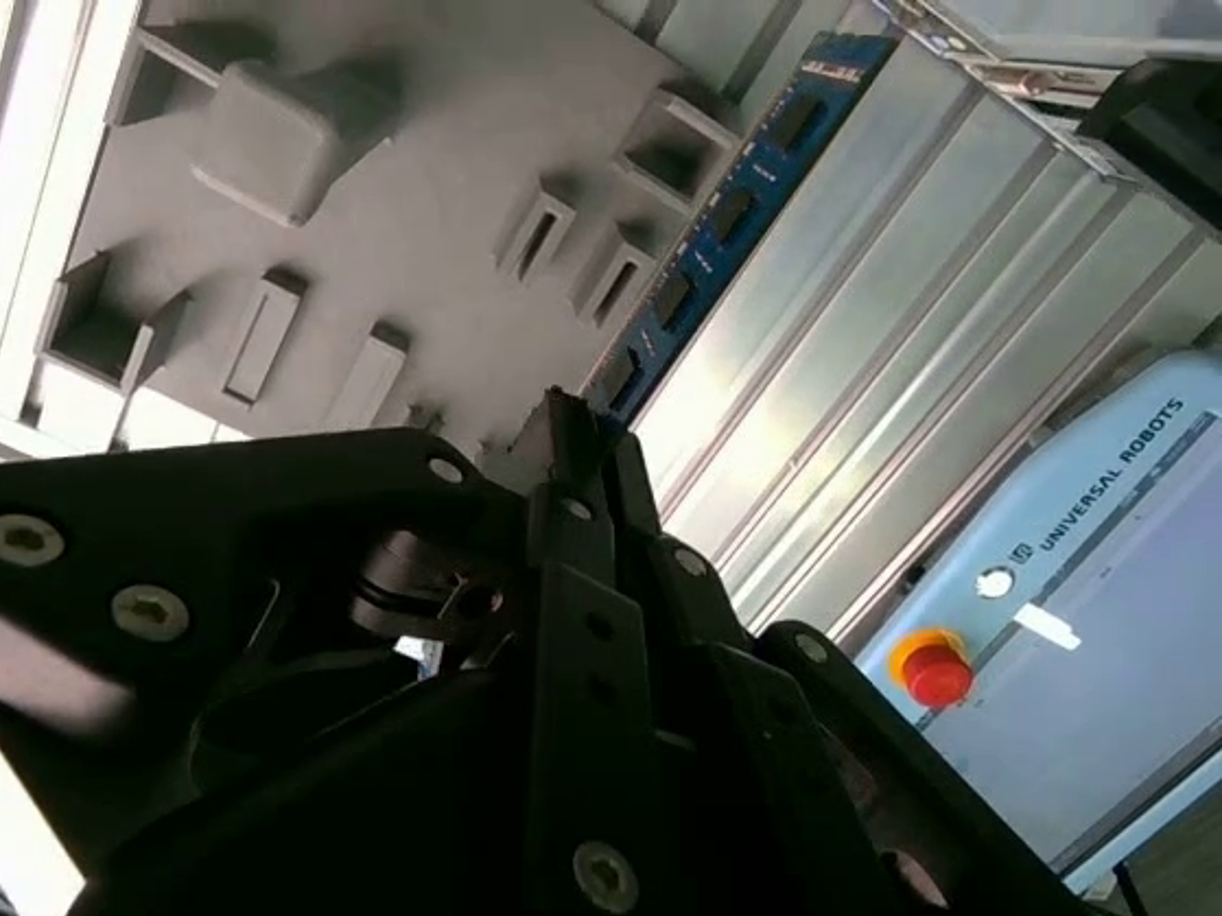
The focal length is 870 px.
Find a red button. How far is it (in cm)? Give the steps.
Location: (938, 676)
Edge pixels: (906, 676), (971, 676)
Span in the image = 971 - 906 = 65 px
Physical span ≈ 2.9 cm
Depth = focal length × physical span / span in the image = 870 × 2.9 / 65 = 38.8 cm
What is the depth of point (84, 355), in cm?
33.3
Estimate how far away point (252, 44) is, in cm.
30.7
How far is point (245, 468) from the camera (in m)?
0.098
